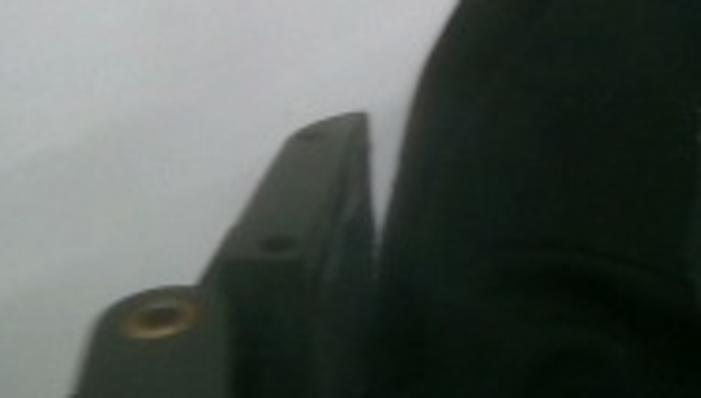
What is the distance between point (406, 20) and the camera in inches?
7.01

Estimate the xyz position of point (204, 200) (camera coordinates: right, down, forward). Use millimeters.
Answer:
(-28, 0, 163)

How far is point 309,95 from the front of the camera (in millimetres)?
171

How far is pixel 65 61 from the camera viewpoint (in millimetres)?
173

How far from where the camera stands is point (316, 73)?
0.568ft

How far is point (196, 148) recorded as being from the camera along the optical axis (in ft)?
0.547

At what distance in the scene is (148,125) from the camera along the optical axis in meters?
0.168

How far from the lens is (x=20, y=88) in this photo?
171 mm

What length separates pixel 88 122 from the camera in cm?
16.8

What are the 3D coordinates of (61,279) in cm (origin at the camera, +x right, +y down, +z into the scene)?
(-5.2, 1.4, 15.7)

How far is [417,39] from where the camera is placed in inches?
6.95
